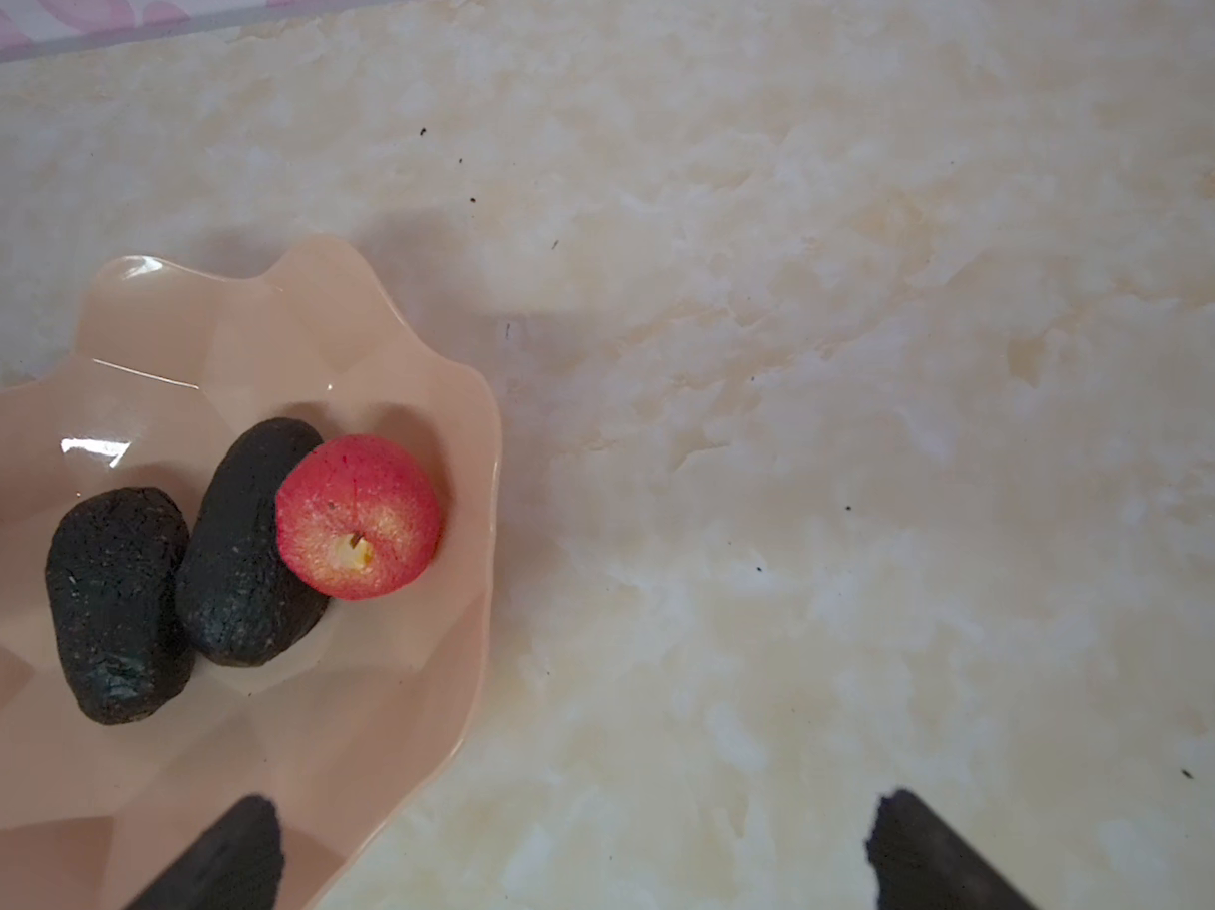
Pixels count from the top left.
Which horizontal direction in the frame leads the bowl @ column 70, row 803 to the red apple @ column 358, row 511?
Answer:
right
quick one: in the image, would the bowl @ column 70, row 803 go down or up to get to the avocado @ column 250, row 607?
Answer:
up
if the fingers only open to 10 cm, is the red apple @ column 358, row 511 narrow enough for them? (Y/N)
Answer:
Y
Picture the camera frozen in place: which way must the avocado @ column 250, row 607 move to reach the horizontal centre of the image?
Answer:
right
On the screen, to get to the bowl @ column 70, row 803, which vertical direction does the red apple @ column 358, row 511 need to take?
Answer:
down
